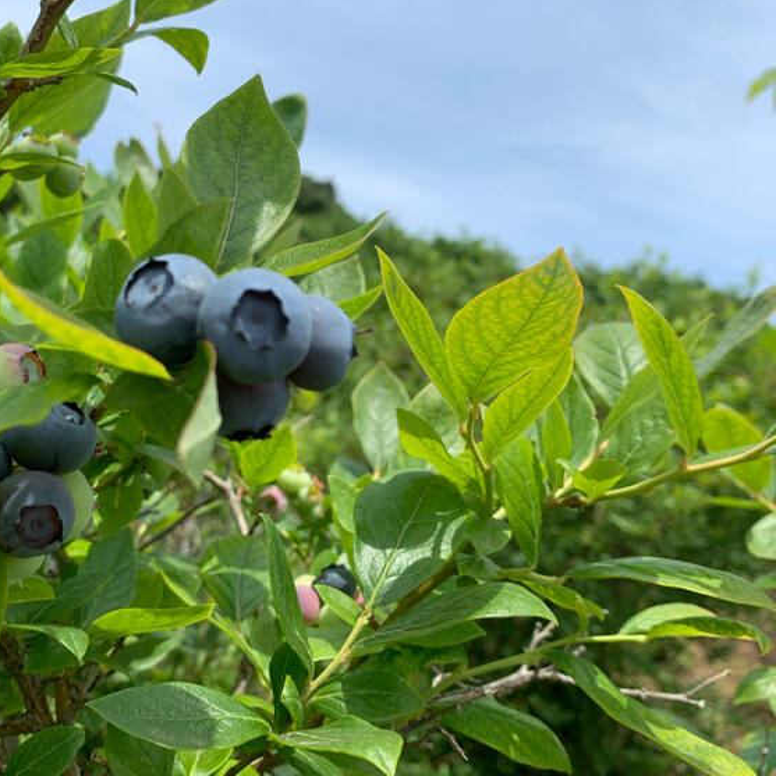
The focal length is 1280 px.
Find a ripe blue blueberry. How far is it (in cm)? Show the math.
Pixel: (257, 325)
Endpoints: (230, 273), (283, 376)
Size in pixels = √((283 − 230)² + (376 − 273)²) = 116 px
True size ≈ 1.5 cm
Distance = focal length × true size ÷ size in pixels = 1280 × 1.5 ÷ 116 = 16.6 cm
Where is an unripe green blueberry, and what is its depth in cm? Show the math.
Pixel: (80, 500)
Endpoints: (77, 470), (81, 534)
Size in pixels = √((81 − 77)² + (534 − 470)²) = 64 px
True size ≈ 1.0 cm
Distance = focal length × true size ÷ size in pixels = 1280 × 1.0 ÷ 64 = 20.0 cm
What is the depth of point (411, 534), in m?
0.242
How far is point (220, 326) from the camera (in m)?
0.164
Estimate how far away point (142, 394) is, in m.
0.176
